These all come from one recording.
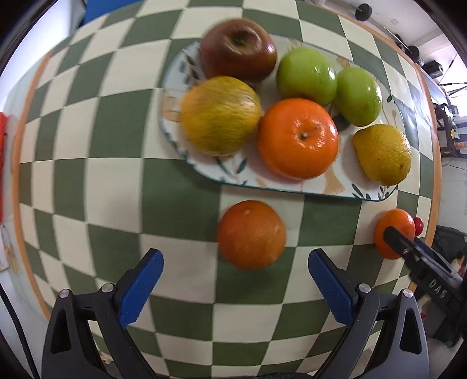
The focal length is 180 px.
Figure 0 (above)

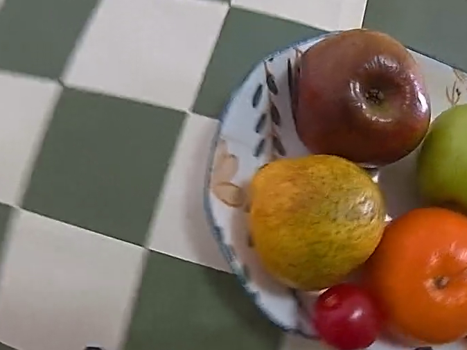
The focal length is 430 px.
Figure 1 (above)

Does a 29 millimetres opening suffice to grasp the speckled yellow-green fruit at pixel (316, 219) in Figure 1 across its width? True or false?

False.

